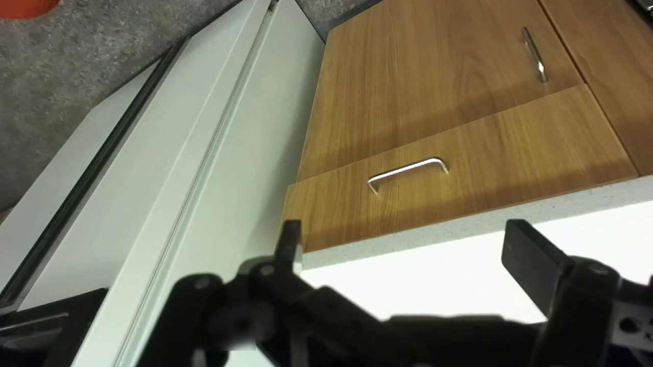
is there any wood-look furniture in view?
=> yes, there is
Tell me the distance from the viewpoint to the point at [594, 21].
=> 49.2 cm
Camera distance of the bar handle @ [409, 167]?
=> 51.3 cm
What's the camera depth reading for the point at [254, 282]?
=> 11.1 cm
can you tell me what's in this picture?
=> a tilted view of a kitchen-like area with wood-look cabinet fronts, a pale countertop, white panels and a grey floor, with black gripper parts along the bottom edge.
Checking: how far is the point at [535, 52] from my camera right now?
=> 51.6 cm
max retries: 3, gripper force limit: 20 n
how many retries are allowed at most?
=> up to 3 retries are allowed.
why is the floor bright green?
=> it's not green, it's grey
